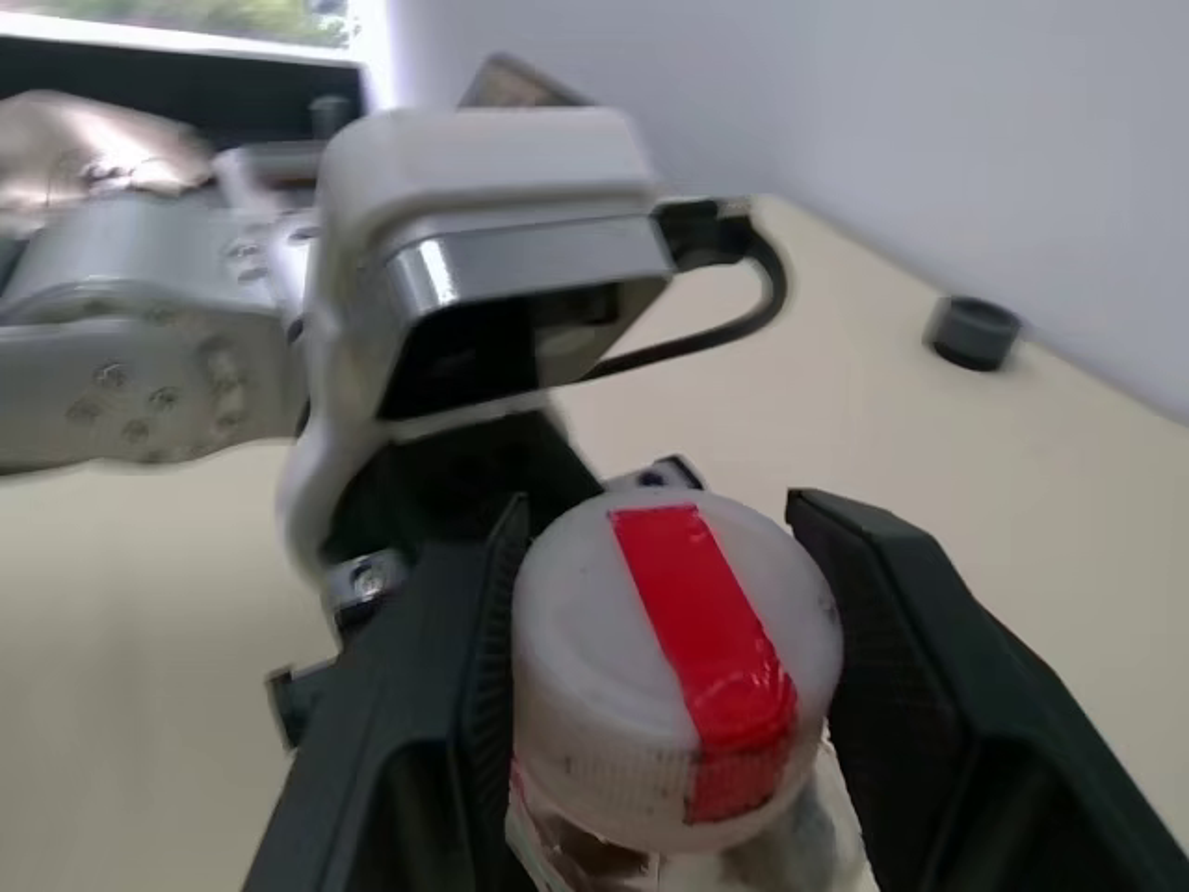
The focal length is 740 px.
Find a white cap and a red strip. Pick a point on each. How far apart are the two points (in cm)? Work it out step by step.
White cap: pixel (671, 720), depth ≈ 7.0 cm
Red strip: pixel (736, 686), depth ≈ 7.2 cm
Difference in the image plane ≈ 0.7 cm
Depth difference = 7.2 - 7.0 = 0.2 cm
Total distance = sqrt(difference in the image plane^2 + depth difference^2) = sqrt(0.7^2 + 0.2^2) = 0.7 cm
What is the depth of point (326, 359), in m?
0.132
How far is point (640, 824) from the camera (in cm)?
7.7
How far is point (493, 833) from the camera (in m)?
0.069
